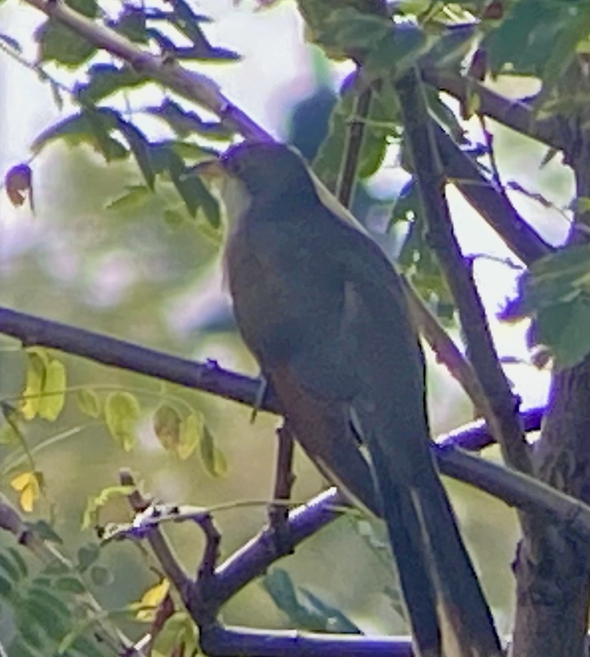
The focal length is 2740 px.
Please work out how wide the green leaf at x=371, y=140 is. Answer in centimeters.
approx. 3.2 centimeters

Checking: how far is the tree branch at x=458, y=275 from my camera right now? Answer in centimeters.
approx. 121.7 centimeters

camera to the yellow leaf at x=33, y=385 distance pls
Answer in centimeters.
approx. 132.8 centimeters

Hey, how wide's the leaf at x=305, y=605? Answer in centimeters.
approx. 1.7 centimeters

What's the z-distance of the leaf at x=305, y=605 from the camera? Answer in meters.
approx. 1.376 meters

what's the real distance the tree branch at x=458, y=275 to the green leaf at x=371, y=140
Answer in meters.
approx. 0.139 meters

